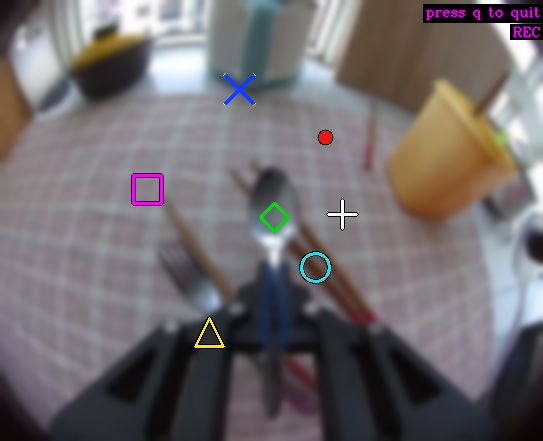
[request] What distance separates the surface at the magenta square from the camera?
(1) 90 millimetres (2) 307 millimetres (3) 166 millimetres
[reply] 3
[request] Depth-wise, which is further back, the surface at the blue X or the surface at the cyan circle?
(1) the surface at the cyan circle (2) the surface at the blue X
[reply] 2
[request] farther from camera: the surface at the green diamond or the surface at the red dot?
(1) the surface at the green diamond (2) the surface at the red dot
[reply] 2
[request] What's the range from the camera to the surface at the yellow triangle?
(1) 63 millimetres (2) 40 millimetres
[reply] 1
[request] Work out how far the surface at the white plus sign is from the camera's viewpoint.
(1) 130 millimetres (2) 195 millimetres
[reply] 2
